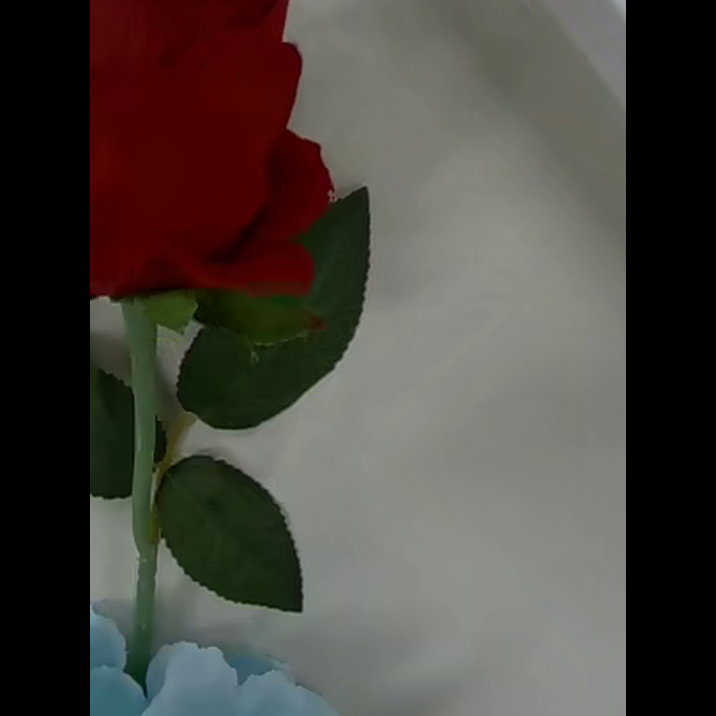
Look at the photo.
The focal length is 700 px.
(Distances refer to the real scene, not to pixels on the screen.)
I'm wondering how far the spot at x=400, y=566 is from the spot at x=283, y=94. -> around 6 in
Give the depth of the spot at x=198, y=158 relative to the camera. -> around 5 in
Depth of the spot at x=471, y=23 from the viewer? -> around 7 in
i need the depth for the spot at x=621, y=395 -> around 8 in
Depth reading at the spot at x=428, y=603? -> around 8 in
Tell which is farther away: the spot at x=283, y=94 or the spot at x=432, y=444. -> the spot at x=432, y=444
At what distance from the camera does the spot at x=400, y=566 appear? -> around 8 in
